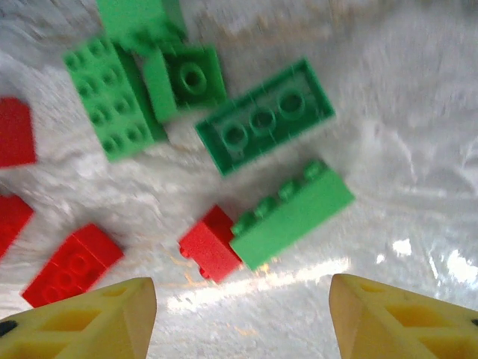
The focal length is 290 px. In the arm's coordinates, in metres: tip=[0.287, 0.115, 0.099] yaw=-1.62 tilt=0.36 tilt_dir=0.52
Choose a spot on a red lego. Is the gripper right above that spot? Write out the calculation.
Red lego: pixel (82, 259)
Where the gripper would land: (263, 236)
Error right in the image ≈ -0.113 m
Error up in the image ≈ -0.024 m
Image right, in the arm's axes = (cos(yaw), sin(yaw)) = (cos(-1.62), sin(-1.62)) = (-0.049, -0.999)
Image up, in the arm's axes = (-sin(yaw), cos(yaw)) = (0.999, -0.049)
Move = error right × image right + error up × image up = -0.113 × (-0.049, -0.999) + (-0.024) × (0.999, -0.049) = (-0.018, 0.114) m
Target = tip + move = (0.287, 0.115) + (-0.018, 0.114) = (0.269, 0.229) m
Length of the move = √((-0.018)² + 0.114²) = 0.115 m
Lined up (within 0.02 m)? 0.115 ≥ 0.02, so no
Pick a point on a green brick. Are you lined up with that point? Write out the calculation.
Green brick: pixel (308, 200)
Where the gripper would land: (263, 236)
Error right in the image ≈ 0.021 m
Error up in the image ≈ 0.019 m
Image right, in the arm's axes = (cos(yaw), sin(yaw)) = (cos(-1.62), sin(-1.62)) = (-0.049, -0.999)
Image up, in the arm's axes = (-sin(yaw), cos(yaw)) = (0.999, -0.049)
Move = error right × image right + error up × image up = 0.021 × (-0.049, -0.999) + 0.019 × (0.999, -0.049) = (0.018, -0.022) m
Target = tip + move = (0.287, 0.115) + (0.018, -0.022) = (0.305, 0.093) m
Length of the move = √(0.018² + (-0.022)²) = 0.028 m
Lined up (within 0.02 m)? 0.028 ≥ 0.02, so no
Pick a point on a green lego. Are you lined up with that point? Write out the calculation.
Green lego: pixel (105, 75)
Where the gripper would land: (263, 236)
Error right in the image ≈ -0.083 m
Error up in the image ≈ 0.083 m
Image right, in the arm's axes = (cos(yaw), sin(yaw)) = (cos(-1.62), sin(-1.62)) = (-0.049, -0.999)
Image up, in the arm's axes = (-sin(yaw), cos(yaw)) = (0.999, -0.049)
Move = error right × image right + error up × image up = -0.083 × (-0.049, -0.999) + 0.083 × (0.999, -0.049) = (0.087, 0.079) m
Target = tip + move = (0.287, 0.115) + (0.087, 0.079) = (0.374, 0.194) m
Length of the move = √(0.087² + 0.079²) = 0.118 m
Lined up (within 0.02 m)? 0.118 ≥ 0.02, so no
